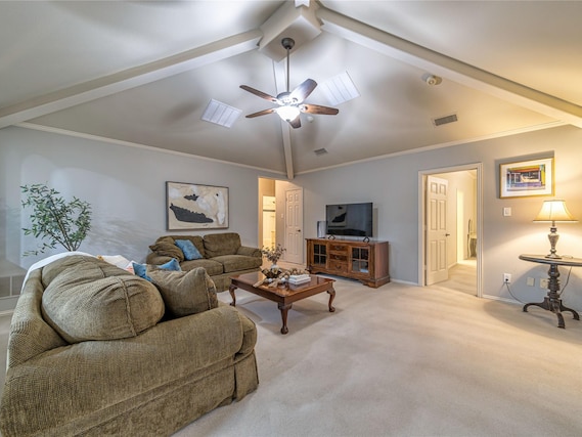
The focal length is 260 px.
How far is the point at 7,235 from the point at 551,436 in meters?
5.62

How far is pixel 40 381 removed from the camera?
110 centimetres

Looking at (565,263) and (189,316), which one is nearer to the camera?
(189,316)

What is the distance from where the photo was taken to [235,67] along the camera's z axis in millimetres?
3342

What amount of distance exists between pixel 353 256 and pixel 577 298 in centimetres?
294

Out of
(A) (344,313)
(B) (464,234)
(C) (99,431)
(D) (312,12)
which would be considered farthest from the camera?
(B) (464,234)

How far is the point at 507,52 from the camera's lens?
2.13 metres

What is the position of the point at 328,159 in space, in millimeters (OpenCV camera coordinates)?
(838, -1287, 5514)

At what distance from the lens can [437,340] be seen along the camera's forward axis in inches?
96.8

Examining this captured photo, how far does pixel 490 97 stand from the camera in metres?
3.03

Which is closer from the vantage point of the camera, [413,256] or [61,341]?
[61,341]

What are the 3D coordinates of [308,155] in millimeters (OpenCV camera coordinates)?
(403, -1401, 5642)

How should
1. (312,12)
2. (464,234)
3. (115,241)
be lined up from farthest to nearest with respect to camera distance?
(464,234) > (115,241) > (312,12)

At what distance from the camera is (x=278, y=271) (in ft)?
10.8

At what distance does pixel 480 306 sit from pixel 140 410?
12.7 feet

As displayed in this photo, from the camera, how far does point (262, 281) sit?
3146 mm

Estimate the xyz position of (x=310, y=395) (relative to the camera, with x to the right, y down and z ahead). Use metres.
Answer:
(0.14, 1.22, 1.76)

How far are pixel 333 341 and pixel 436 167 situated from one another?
3.33 m

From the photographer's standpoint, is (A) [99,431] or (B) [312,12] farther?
(B) [312,12]

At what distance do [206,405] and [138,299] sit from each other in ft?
2.67

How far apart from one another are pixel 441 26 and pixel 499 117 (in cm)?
195

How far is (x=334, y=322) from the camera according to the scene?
2922 mm

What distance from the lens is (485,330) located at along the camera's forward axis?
104 inches
